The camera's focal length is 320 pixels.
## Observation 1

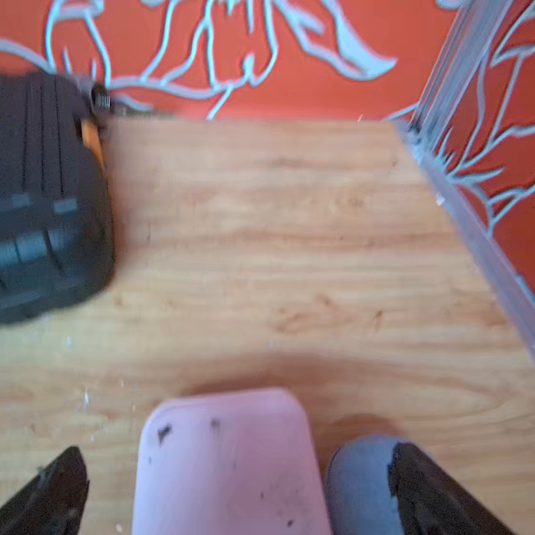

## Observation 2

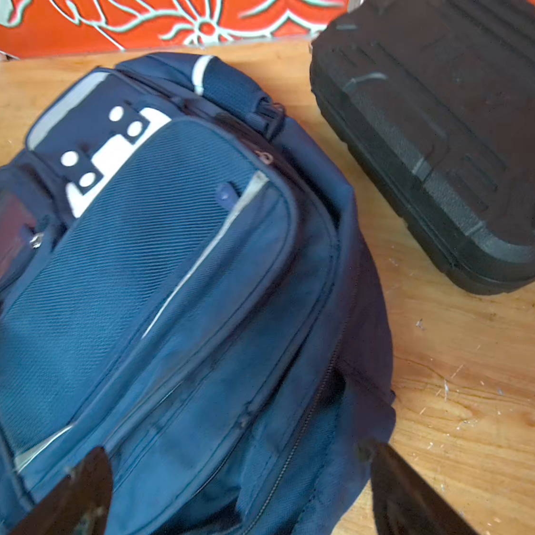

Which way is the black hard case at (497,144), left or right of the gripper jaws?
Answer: Right!
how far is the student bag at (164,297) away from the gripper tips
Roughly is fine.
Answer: Distance is 12 cm.
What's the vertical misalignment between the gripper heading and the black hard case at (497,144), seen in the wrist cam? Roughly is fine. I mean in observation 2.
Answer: Offset is 7 cm up.
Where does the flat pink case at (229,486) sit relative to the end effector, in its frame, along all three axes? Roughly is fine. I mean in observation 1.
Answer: The flat pink case at (229,486) is 0 cm to the left, 7 cm down and 3 cm forward.
